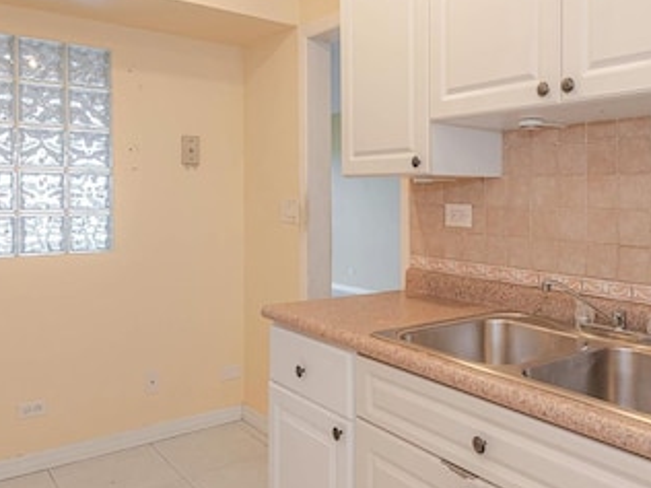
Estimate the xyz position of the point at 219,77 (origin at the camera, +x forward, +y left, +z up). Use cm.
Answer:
(328, 56, 92)

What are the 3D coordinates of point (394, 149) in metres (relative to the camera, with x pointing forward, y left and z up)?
(1.85, -0.22, 0.30)

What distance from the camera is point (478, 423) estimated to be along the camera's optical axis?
3.95 ft

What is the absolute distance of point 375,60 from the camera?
188cm

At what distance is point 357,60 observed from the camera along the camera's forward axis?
1950 millimetres

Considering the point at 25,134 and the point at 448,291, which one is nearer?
the point at 448,291

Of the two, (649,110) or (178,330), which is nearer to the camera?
(649,110)

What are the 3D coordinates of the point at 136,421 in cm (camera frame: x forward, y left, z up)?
(318, 93, -88)

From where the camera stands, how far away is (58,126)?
289 centimetres

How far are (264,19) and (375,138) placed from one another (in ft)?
4.07

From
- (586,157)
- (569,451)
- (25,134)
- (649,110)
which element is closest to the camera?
(569,451)

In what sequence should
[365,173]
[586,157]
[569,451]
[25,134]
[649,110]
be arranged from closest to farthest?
1. [569,451]
2. [649,110]
3. [586,157]
4. [365,173]
5. [25,134]

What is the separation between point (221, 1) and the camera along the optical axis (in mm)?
2687

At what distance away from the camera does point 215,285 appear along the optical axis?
11.0 ft

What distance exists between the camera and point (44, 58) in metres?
2.84

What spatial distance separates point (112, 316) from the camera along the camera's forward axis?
10.1 ft

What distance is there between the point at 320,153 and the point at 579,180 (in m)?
1.49

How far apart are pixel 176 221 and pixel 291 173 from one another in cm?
69

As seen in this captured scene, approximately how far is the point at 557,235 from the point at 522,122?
37 cm

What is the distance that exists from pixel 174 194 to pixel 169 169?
130mm

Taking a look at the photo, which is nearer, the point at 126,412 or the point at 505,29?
the point at 505,29

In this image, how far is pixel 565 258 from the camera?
1.72 meters

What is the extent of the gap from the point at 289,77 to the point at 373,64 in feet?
3.84
